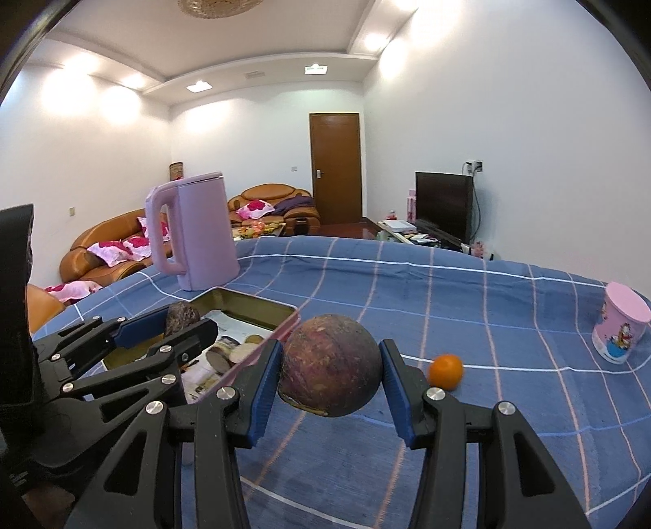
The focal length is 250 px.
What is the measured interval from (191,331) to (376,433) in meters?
0.156

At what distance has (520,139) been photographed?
0.876 metres

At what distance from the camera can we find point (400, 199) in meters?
2.761

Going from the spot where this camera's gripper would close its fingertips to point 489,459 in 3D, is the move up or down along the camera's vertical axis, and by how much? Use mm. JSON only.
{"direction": "down", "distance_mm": 17}

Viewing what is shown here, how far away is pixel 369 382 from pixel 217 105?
192.55 inches

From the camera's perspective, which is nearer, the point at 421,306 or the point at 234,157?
the point at 421,306

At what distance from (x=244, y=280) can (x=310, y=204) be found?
3.285 m

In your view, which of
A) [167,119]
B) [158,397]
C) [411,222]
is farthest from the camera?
[167,119]

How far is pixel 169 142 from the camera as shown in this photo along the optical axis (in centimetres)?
338.7

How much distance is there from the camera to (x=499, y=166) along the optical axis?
1.110 meters

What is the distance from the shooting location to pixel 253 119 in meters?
3.506

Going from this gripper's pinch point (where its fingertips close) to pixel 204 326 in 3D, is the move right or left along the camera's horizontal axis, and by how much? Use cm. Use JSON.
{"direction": "left", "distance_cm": 7.9}

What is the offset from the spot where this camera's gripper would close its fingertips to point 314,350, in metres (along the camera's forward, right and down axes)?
(-0.032, -0.007, -0.009)

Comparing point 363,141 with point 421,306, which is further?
point 363,141

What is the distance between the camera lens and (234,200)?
11.903 feet

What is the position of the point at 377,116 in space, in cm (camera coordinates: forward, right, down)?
(303.7, 72.5, -238.0)

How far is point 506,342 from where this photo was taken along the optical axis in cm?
25.0

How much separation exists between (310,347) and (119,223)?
10.247 feet

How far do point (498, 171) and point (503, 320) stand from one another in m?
1.342

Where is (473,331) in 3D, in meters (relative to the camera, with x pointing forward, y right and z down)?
(0.279, 0.187, 0.067)

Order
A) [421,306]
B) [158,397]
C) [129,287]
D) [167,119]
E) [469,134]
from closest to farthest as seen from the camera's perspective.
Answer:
[158,397], [421,306], [129,287], [469,134], [167,119]

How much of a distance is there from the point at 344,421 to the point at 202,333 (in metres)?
0.132

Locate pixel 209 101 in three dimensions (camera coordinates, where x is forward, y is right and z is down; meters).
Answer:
(3.234, -2.119, -3.195)

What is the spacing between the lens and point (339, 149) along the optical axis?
3922 mm

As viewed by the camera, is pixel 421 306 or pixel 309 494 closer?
pixel 309 494

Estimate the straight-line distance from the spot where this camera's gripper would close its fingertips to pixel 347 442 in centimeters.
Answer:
9.7

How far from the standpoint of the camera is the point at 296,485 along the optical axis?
0.130 metres
